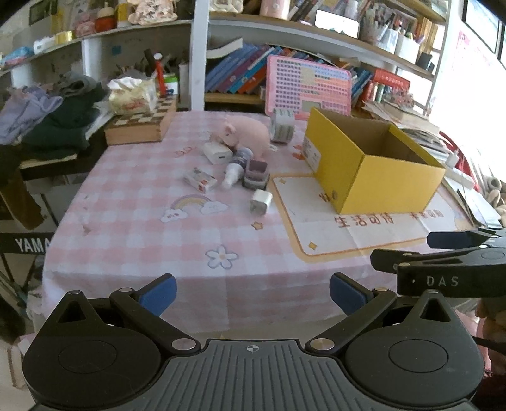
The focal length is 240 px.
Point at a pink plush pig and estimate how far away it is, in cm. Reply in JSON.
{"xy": [247, 130], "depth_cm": 44.1}
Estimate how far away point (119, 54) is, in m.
0.695
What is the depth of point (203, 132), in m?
0.564
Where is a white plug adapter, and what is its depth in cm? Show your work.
Position in the image: (261, 201)
Edges: (256, 213), (264, 190)
Size in pixels = √((264 - 256)² + (213 - 190)²) = 24 px
Actual size ≈ 3.6 cm
Depth = focal length × actual size / size in pixels = 240 × 3.6 / 24 = 36.0 cm
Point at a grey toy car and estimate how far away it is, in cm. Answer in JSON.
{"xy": [256, 175], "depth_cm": 38.5}
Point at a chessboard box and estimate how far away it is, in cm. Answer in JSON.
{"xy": [142, 123], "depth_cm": 47.6}
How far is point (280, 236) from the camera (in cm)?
33.5
